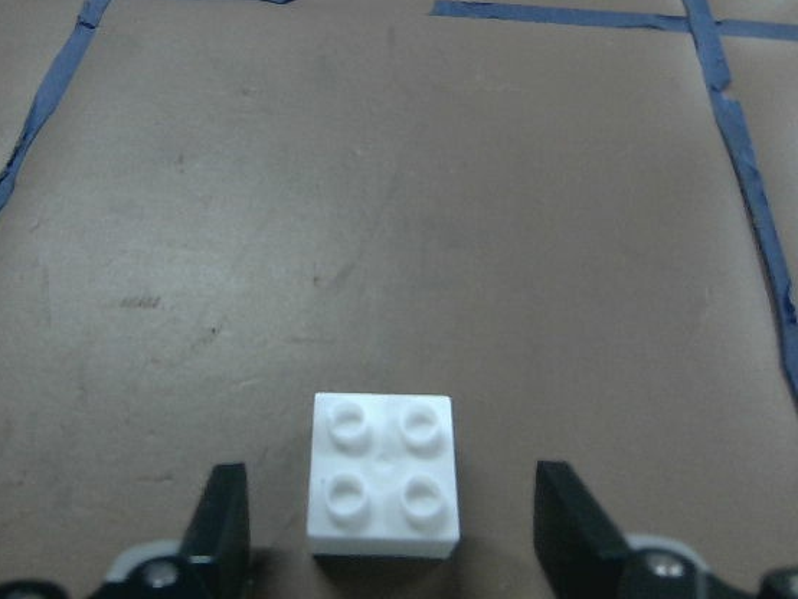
[request] How wide does the white block measure? I need it in inches. Number only.
[reply] 1.2
[request] Tell me the distance between the camera and the white block. I need it in inches. Number only.
[reply] 5.5
